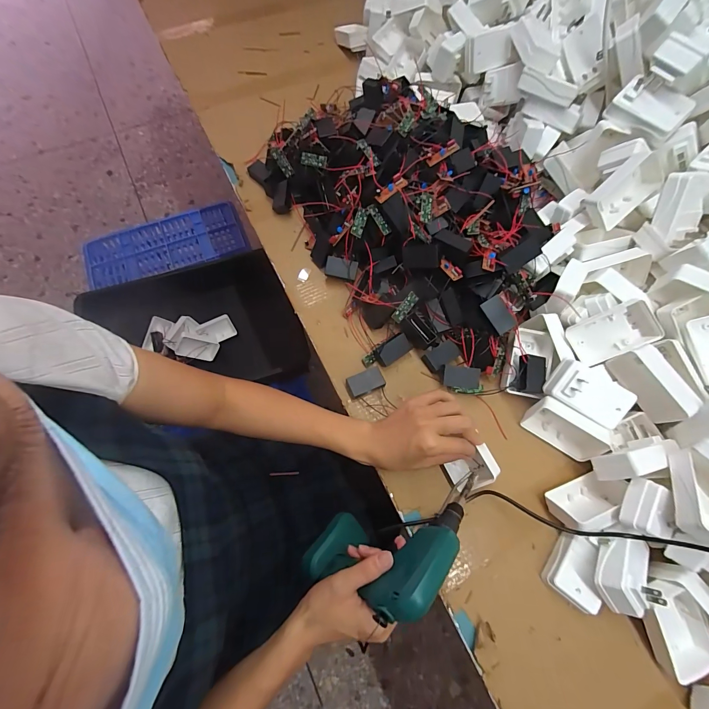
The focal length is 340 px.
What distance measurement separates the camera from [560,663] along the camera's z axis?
1.220 feet

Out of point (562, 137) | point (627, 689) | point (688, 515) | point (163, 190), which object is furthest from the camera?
point (163, 190)

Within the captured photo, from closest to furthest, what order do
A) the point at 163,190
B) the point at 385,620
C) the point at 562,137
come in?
1. the point at 385,620
2. the point at 562,137
3. the point at 163,190

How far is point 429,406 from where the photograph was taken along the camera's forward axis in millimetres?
394

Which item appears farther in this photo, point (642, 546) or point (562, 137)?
point (562, 137)

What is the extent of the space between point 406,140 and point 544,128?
23.3cm

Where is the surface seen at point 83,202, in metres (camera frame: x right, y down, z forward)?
(-1.227, -0.689, 1.519)

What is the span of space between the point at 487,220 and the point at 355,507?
1.572ft

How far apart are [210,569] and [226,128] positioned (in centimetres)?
86.4

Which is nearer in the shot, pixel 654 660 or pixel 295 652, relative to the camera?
pixel 295 652

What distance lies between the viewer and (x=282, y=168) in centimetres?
54.9

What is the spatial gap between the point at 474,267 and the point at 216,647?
492mm

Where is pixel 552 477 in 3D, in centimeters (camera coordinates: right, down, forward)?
(25.6, 15.9, 43.3)

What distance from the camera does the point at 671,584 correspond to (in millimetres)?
360

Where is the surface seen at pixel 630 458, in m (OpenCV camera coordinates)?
(0.303, 0.114, 0.369)

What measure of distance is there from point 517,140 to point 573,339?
1.116ft

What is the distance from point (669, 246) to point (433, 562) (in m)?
0.498

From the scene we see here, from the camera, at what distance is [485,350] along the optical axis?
1.497ft

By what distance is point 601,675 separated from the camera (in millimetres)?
369

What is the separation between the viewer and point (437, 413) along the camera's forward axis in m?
0.381

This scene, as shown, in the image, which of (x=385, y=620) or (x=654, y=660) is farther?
(x=654, y=660)

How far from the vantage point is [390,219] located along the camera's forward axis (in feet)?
1.554

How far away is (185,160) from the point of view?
163.8cm
